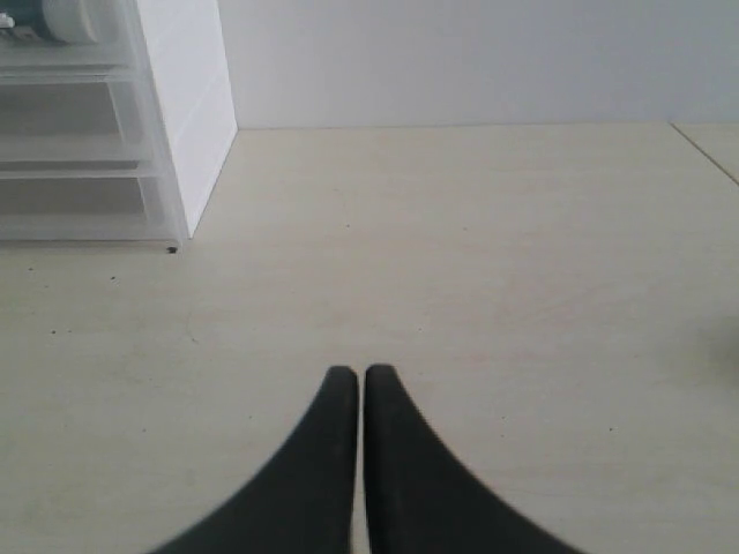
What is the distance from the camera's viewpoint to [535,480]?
0.977 feet

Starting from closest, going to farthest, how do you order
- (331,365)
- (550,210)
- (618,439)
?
(618,439) → (331,365) → (550,210)

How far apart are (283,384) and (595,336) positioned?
0.686 feet

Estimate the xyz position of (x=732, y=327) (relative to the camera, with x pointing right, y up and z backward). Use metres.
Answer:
(0.249, -0.051, -0.392)

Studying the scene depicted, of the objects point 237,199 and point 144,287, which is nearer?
point 144,287

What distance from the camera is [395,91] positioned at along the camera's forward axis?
0.644 meters

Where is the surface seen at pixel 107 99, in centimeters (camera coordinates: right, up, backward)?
(-18.5, 10.9, -40.9)

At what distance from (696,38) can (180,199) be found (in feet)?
1.818

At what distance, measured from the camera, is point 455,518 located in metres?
0.066

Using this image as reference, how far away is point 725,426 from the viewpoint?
1.065 ft

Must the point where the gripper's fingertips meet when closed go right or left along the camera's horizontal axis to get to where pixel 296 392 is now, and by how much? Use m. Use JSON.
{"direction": "left", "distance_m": 0.043}

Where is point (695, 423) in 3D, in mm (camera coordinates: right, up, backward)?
(187, -97, -327)

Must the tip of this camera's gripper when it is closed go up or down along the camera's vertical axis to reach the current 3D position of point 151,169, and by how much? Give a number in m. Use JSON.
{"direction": "up", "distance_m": 0.096}

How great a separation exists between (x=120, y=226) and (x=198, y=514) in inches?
10.56

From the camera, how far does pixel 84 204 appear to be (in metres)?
0.462

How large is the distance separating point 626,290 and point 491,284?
98mm

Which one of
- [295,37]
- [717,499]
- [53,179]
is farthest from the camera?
[295,37]

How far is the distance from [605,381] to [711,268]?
167mm

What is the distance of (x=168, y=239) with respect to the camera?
18.78 inches

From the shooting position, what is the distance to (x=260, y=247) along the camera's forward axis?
1.565ft

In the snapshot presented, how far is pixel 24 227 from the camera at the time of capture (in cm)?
47.4

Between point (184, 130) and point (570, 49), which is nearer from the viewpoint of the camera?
point (184, 130)

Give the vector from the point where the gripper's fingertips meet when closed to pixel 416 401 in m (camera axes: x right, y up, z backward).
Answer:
(0.030, -0.057, -0.221)

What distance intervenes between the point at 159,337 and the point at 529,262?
0.926ft

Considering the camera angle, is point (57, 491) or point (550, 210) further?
point (550, 210)

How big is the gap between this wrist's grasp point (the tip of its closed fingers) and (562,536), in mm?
207

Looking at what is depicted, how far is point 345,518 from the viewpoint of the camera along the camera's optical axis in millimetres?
67
